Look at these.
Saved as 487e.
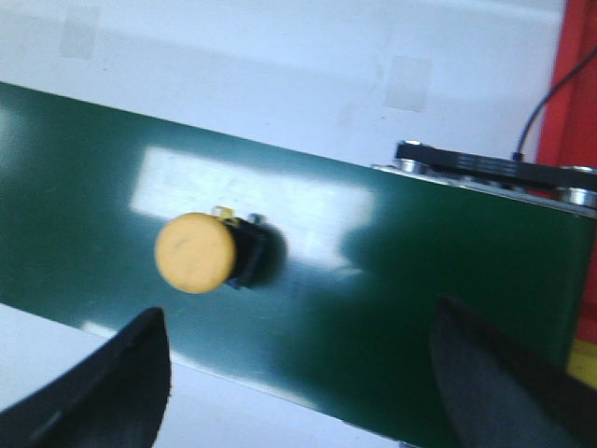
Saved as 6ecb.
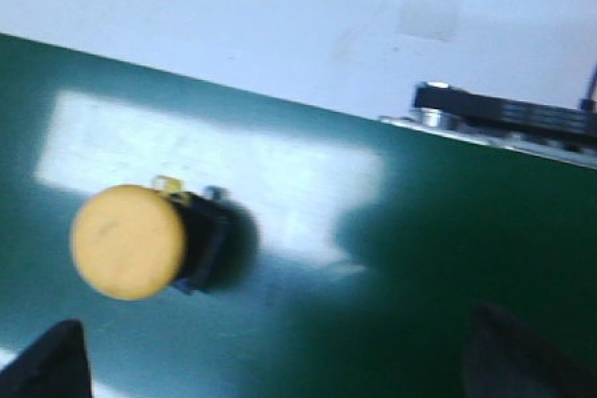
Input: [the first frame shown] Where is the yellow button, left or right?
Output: left
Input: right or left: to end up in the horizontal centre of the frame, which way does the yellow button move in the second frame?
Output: right
